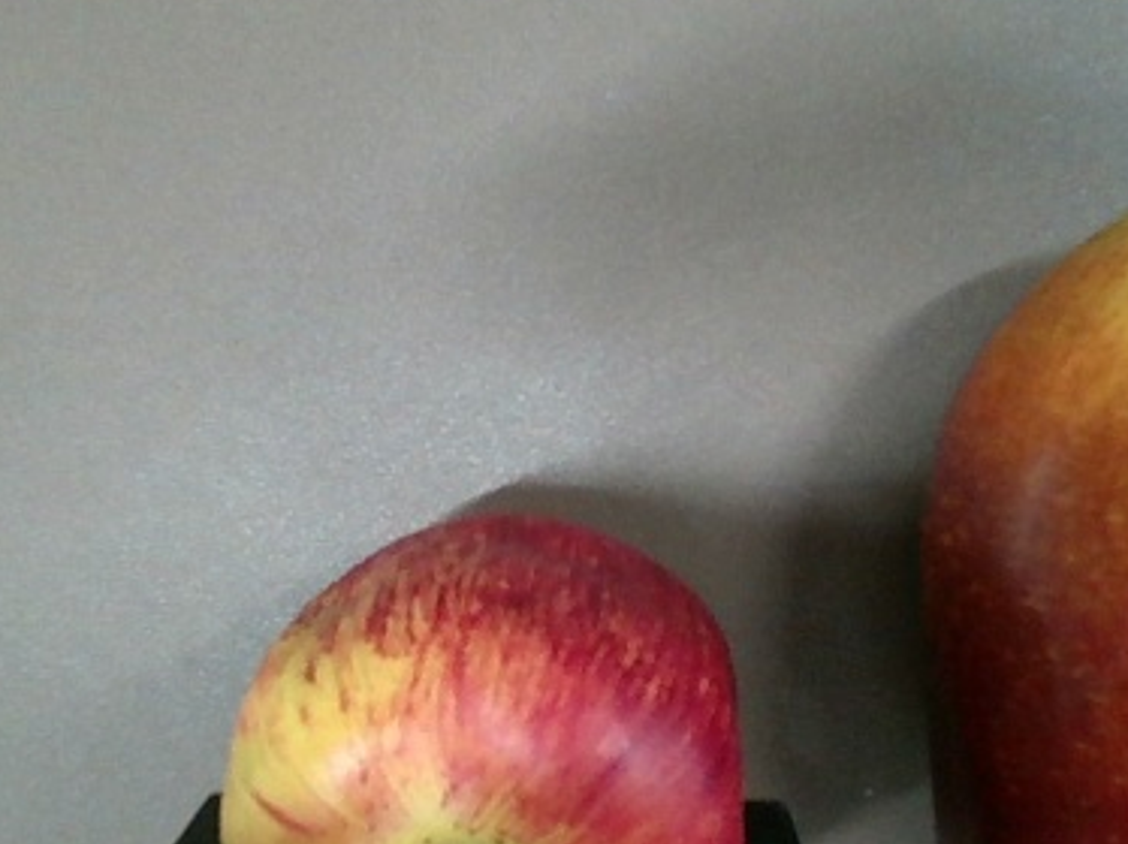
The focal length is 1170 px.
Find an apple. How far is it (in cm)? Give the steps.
Pixel: (487, 791)
Opposite edges: (221, 818), (740, 818)
Span in pixels = 740 − 221 = 519 px
Actual span ≈ 6.0 cm
Depth = focal length × actual span ÷ span in pixels = 1170 × 6.0 ÷ 519 = 13.5 cm
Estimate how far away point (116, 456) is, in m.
0.199
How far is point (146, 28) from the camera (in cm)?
19.2
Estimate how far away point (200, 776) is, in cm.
20.3
